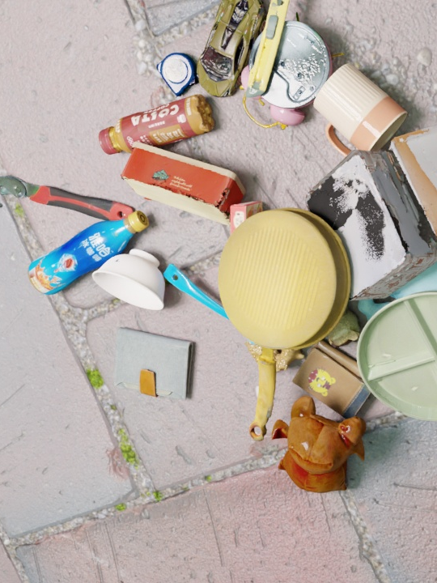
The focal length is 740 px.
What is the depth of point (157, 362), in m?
1.199
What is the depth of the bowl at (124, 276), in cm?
116.5
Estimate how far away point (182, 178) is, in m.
1.066
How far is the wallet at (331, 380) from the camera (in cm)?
114.9
